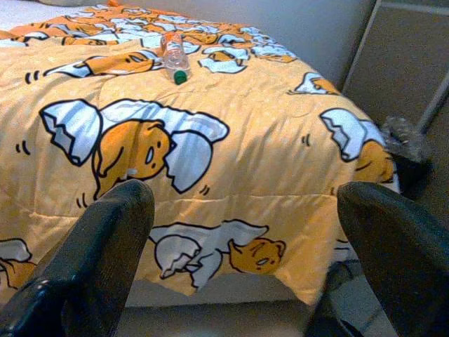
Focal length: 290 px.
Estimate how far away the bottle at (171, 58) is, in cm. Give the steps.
Physical size ≈ 5.2 cm
Opposite edges: (163, 61), (185, 55)
Size in the image = √((185 − 163)² + (61 − 55)²) = 23 px
Depth = focal length × physical size ÷ size in the image = 290 × 5.2 ÷ 23 = 65.6 cm
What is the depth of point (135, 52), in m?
0.644
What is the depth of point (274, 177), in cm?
52.7
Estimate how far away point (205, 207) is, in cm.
51.2
